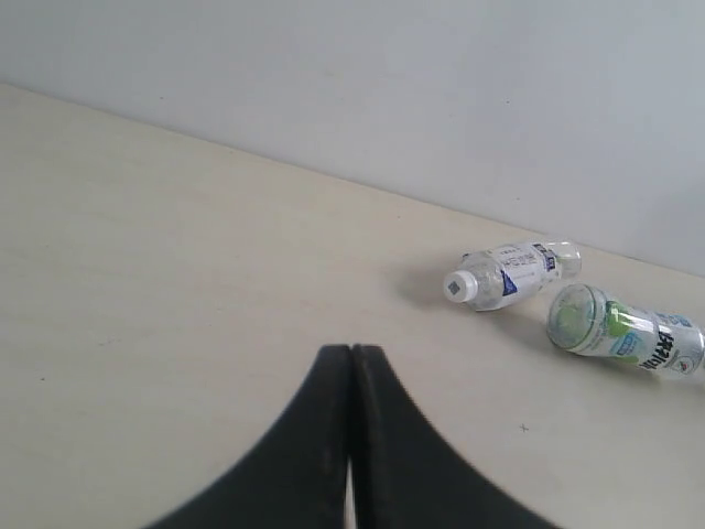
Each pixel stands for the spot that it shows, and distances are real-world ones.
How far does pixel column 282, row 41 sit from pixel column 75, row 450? 44.9 cm
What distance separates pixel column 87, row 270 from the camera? 40.0 cm
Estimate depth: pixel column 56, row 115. 58.6 cm
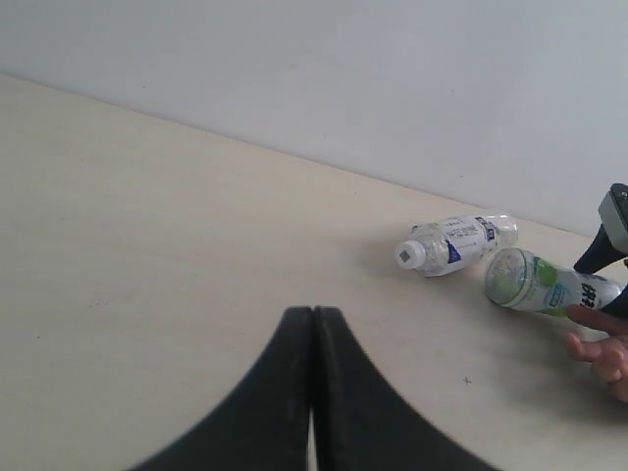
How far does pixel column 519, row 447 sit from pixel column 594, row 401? 12.4 cm
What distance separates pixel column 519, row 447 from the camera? 36.7 cm
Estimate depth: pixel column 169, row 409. 30.1 cm
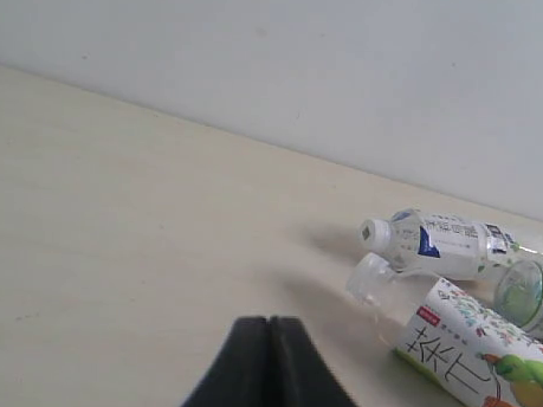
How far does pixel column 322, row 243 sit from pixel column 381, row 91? 21.9 cm
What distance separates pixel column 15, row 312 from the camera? 35.3 cm
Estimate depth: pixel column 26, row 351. 33.3 cm
